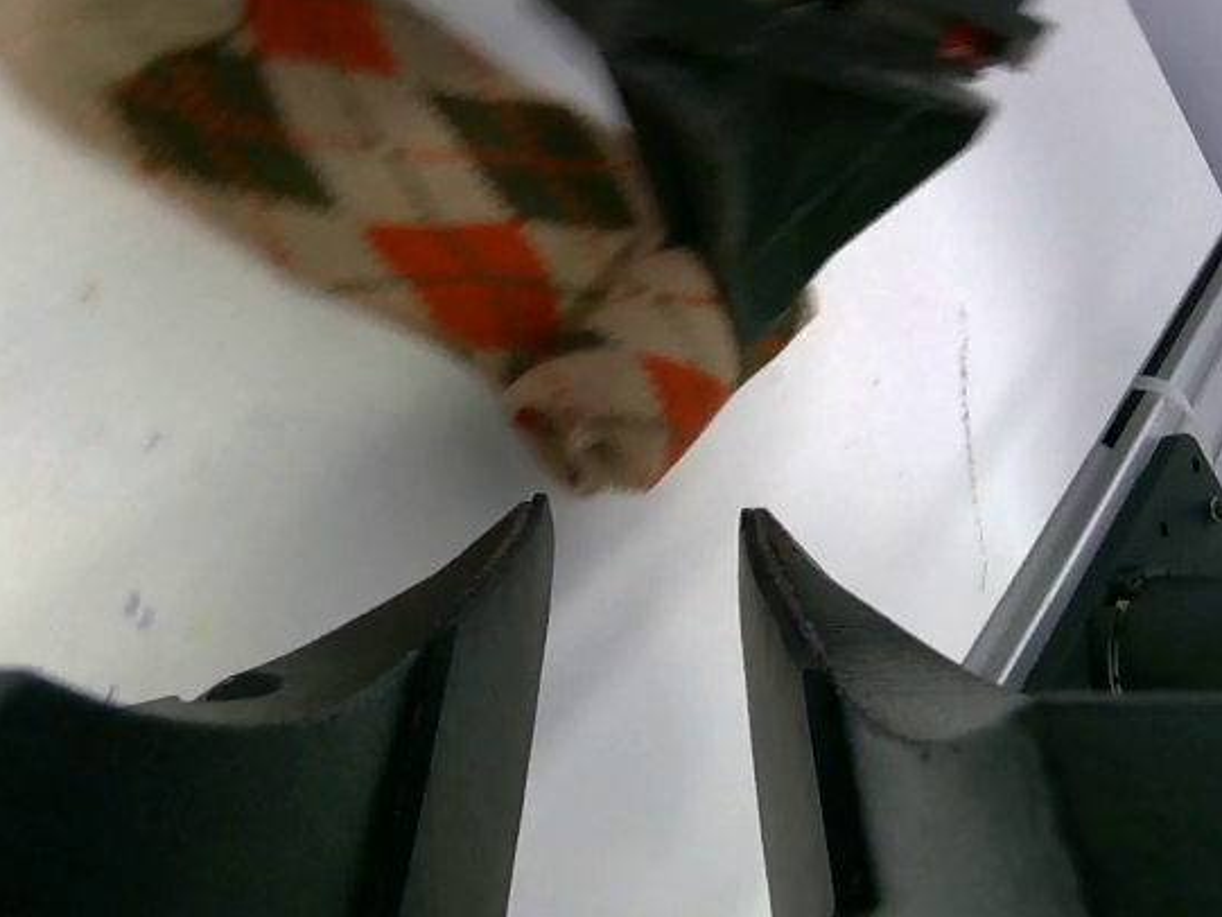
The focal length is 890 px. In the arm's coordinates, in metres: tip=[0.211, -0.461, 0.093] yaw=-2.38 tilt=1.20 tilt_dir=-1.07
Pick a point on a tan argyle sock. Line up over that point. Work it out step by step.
Tan argyle sock: at (217, 50)
Spot straight below the gripper: (481, 552)
Error right in the image ≈ -0.071 m
Error up in the image ≈ 0.097 m
Image right, in the arm's axes = (cos(yaw), sin(yaw)) = (cos(-2.38), sin(-2.38)) = (-0.724, -0.690)
Image up, in the arm's axes = (-sin(yaw), cos(yaw)) = (0.690, -0.724)
Move = error right × image right + error up × image up = -0.071 × (-0.724, -0.690) + 0.097 × (0.690, -0.724) = (0.118, -0.021) m
New position = tip + move = (0.211, -0.461) + (0.118, -0.021) = (0.329, -0.482) m
Distance to move = √(0.118² + (-0.021)²) = 0.120 m
Lined up before the move (within 0.02 m)? 0.120 ≥ 0.02, so no
